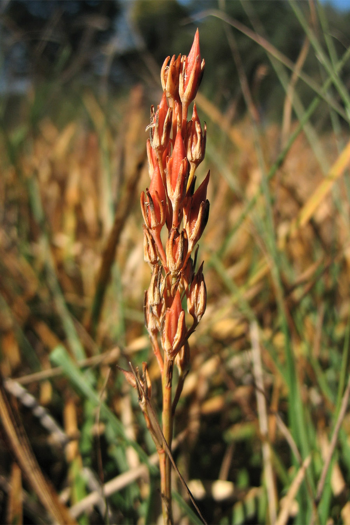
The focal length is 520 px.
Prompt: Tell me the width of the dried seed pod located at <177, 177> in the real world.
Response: Probably around 0.4 centimeters.

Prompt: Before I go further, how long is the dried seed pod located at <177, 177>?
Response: Around 1.6 centimeters, longest side.

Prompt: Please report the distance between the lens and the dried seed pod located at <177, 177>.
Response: The dried seed pod located at <177, 177> sits about 8.7 centimeters away.

